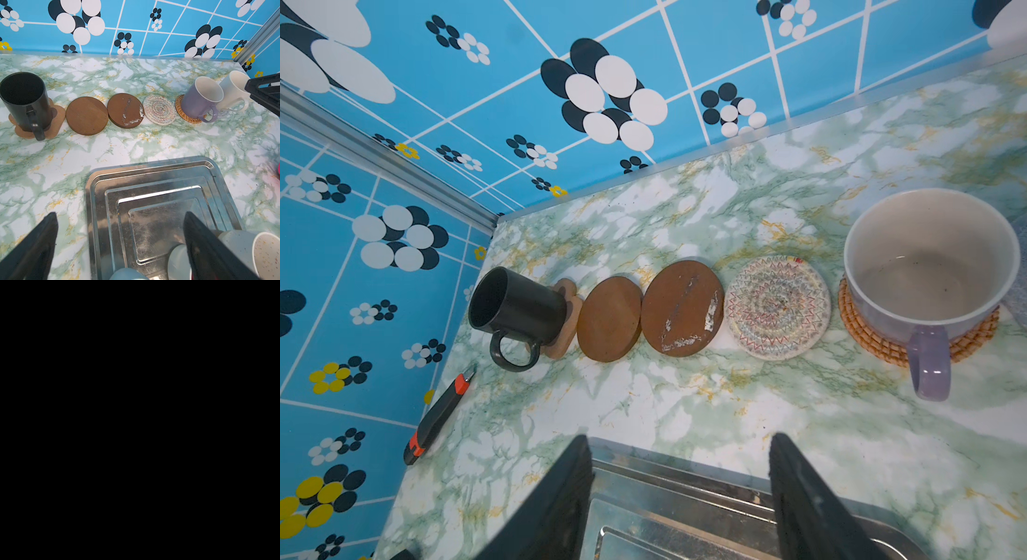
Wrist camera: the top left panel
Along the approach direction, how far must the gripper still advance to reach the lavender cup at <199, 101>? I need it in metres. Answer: 0.35m
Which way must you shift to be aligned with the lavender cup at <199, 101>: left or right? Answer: right
